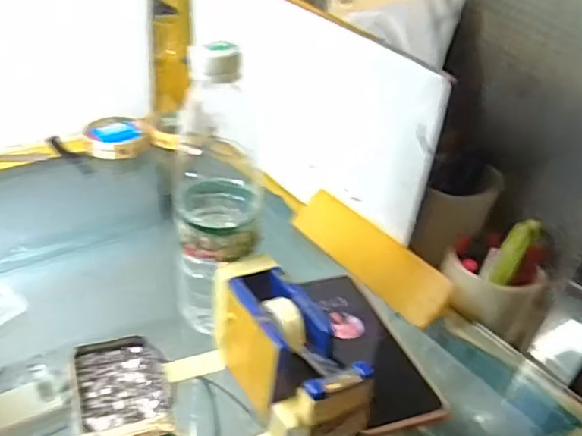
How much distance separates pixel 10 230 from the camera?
0.665m

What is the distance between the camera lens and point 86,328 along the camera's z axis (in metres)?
0.705

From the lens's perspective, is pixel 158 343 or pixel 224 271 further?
pixel 158 343

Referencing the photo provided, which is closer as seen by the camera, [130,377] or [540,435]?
[130,377]

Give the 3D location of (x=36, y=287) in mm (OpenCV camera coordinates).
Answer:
(-324, 89, 679)

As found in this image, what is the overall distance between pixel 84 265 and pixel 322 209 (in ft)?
1.085

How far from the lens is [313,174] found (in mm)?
650

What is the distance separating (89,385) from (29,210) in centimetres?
36.7

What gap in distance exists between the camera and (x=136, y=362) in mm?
418

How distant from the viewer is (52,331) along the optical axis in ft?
2.240

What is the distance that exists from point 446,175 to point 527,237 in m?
0.143

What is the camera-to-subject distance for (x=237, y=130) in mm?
750

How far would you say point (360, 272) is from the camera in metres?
0.565

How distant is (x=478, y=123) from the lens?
0.600 meters

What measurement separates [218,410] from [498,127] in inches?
16.19

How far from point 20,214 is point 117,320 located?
7.19 inches

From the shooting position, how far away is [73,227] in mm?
705

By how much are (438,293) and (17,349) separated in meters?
0.497

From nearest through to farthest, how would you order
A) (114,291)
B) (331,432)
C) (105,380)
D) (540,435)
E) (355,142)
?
(331,432), (105,380), (540,435), (355,142), (114,291)

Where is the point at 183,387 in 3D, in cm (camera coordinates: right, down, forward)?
(-12.4, 19.4, 61.8)

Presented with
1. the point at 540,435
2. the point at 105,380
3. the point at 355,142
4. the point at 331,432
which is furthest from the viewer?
the point at 355,142

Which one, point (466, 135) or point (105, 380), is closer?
point (105, 380)

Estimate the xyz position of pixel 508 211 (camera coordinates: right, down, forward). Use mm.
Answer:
(209, -3, 581)
